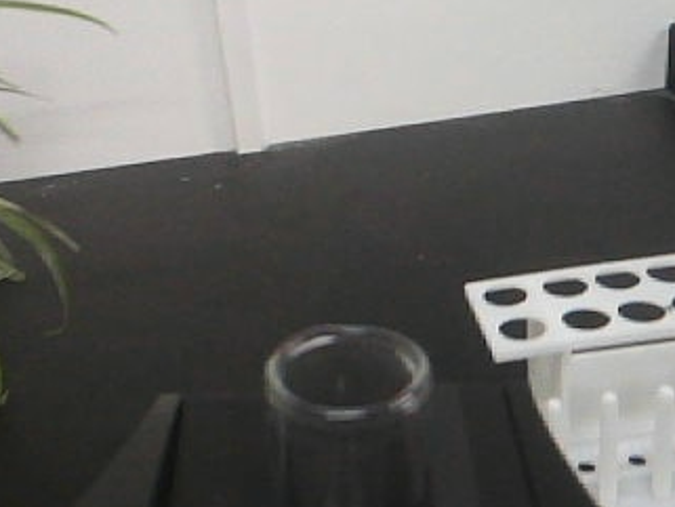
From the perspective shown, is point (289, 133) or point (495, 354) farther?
point (289, 133)

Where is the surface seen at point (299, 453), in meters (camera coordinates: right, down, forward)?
(-0.004, 0.019, 0.099)

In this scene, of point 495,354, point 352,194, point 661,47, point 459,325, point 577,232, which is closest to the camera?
point 495,354

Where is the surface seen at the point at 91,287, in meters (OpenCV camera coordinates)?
(-0.189, 0.026, 0.798)

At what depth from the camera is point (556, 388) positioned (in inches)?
20.81

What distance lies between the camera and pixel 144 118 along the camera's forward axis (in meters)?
0.998

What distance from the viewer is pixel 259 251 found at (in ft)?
2.705

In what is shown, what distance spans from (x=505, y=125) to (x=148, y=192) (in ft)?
1.169

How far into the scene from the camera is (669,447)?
1.705 feet

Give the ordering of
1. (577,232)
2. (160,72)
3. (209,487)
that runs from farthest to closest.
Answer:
1. (160,72)
2. (577,232)
3. (209,487)

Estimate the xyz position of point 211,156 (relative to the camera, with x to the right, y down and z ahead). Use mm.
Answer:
(-124, -95, 1013)

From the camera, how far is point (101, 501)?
94 millimetres

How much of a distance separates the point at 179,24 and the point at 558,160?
0.372 metres

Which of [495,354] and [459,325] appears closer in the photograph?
[495,354]

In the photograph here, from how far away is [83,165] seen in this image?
3.313 ft

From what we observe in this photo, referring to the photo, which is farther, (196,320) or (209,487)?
(196,320)

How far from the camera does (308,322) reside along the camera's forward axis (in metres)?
0.724

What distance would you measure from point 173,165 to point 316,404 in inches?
36.12

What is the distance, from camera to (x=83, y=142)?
0.998 metres

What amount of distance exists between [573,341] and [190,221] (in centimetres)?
45.1

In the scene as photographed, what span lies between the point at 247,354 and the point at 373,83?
1.351 feet

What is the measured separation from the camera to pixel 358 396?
103 millimetres

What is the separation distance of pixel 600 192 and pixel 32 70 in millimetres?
526
